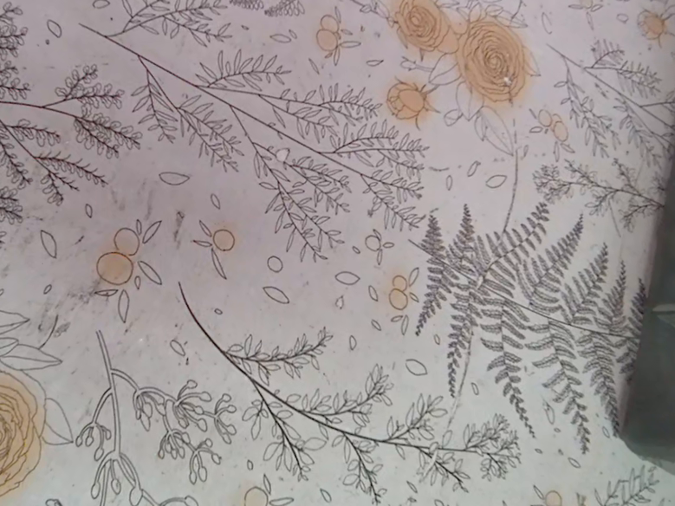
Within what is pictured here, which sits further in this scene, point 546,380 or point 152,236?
point 546,380

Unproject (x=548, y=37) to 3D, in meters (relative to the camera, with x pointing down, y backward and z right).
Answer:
(-0.105, -0.315, 0.107)

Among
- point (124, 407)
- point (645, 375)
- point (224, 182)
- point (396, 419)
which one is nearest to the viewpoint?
point (124, 407)

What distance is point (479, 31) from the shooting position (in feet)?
0.968

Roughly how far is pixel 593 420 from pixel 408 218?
12.3cm

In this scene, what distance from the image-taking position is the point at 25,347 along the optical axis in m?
0.188

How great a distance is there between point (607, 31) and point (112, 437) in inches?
12.35

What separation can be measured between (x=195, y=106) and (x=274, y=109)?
0.034 metres

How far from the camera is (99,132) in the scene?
20.7 centimetres

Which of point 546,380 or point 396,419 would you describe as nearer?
point 396,419

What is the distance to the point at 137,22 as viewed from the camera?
21.8 centimetres

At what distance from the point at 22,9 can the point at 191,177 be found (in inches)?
3.41

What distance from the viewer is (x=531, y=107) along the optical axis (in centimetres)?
30.3

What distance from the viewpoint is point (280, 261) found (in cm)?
23.3

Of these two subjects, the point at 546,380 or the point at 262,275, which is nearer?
the point at 262,275

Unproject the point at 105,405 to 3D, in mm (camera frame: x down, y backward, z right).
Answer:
(50, -198, -82)

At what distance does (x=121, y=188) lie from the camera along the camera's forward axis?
0.683 feet

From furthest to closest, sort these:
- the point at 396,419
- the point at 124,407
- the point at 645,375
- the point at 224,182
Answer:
the point at 645,375 → the point at 396,419 → the point at 224,182 → the point at 124,407

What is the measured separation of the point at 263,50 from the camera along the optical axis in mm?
242

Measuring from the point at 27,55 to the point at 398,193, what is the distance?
160 millimetres

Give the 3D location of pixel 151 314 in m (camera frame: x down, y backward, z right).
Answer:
(0.021, -0.208, -0.070)

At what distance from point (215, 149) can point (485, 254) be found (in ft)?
0.431

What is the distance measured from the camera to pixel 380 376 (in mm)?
247
